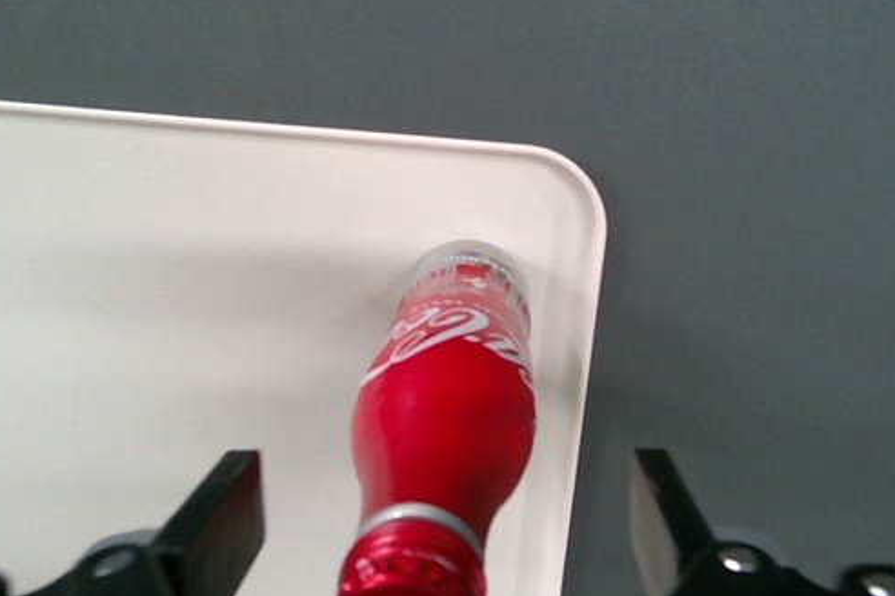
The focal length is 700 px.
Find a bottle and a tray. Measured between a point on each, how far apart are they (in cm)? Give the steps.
Bottle: at (444, 413), depth ~ 15.6 cm
Tray: at (137, 295), depth ~ 29.3 cm
Difference across the image ~ 13.7 cm
Depth difference = 29.3 - 15.6 = 13.7 cm
Straight-line distance = sqrt(difference across the image**2 + depth difference**2) = sqrt(13.7**2 + 13.7**2) = 19.4 cm
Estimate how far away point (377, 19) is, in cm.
27.1
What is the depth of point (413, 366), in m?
0.170
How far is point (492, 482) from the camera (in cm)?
15.1
